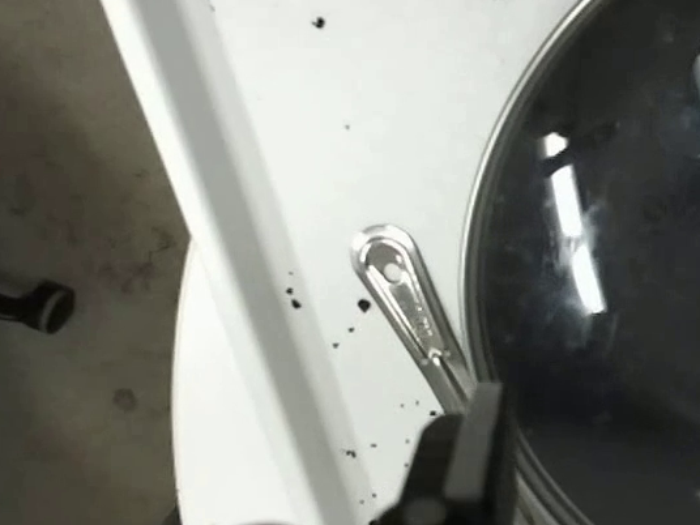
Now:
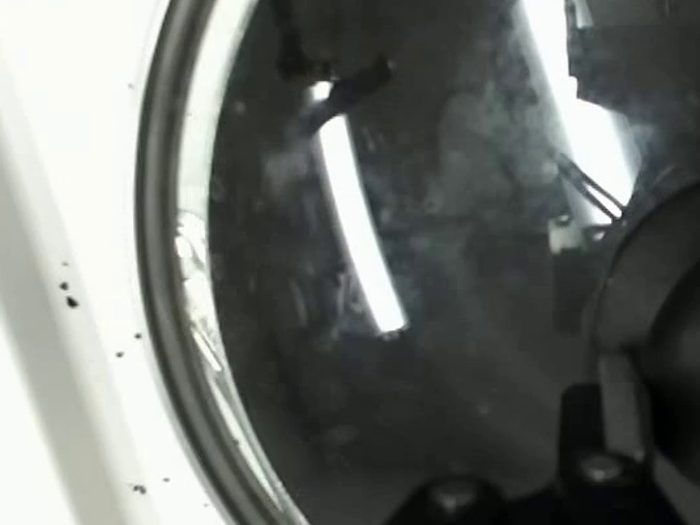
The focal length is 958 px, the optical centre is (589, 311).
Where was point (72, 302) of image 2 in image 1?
[296, 304]
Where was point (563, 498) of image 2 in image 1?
on the gripper
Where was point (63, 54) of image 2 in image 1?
[290, 103]
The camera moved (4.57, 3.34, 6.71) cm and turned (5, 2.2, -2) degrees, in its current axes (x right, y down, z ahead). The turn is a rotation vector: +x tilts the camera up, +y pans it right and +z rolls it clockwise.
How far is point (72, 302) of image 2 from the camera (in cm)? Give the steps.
Same point in image 1: (296, 304)
Lens distortion: small
Without the rotation = (296, 304) rotated by (-5, -2.2, 2) degrees = (253, 377)
Parallax in x = 253 - 72 = 181 px
Pixels from centre = 253 - 589 = -336 px
Depth = (focal length × move right - pixels from centre × move ahead) / parallax = (958 × 4.57 - (-336) × 6.71) / 181 = (4378.06 - (-2254.56)) / 181 = 6632.62 / 181 = 36.6 cm
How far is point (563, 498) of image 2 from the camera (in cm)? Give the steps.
Same point in image 1: it moves with the camera, so can't triangulate
Depth by eye ≈ 12.3 cm
